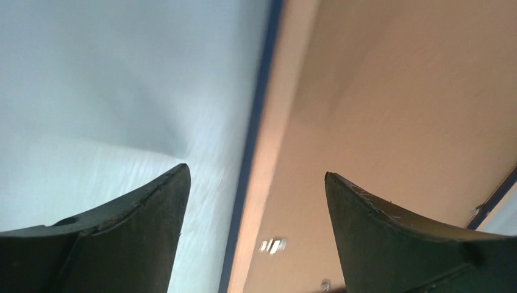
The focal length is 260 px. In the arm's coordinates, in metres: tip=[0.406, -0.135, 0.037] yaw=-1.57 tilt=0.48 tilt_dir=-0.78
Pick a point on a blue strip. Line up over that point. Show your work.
Blue strip: at (252, 124)
Where the gripper would land: (244, 157)
Offset right in the image: about 0.005 m
Offset up in the image: about 0.023 m
Image right, in the arm's axes = (cos(yaw), sin(yaw)) = (cos(-1.57), sin(-1.57)) = (0.001, -1.000)
Image up, in the arm's axes = (-sin(yaw), cos(yaw)) = (1.000, 0.001)
Move = offset right * image right + offset up * image up = 0.005 * (0.001, -1.000) + 0.023 * (1.000, 0.001) = (0.023, -0.005) m
New position = tip + move = (0.406, -0.135) + (0.023, -0.005) = (0.429, -0.140) m
Length of the move = sqrt(0.023^2 + (-0.005)^2) = 0.024 m
Lined up to begin with (within 0.02 m)? 0.024 >= 0.02, so no
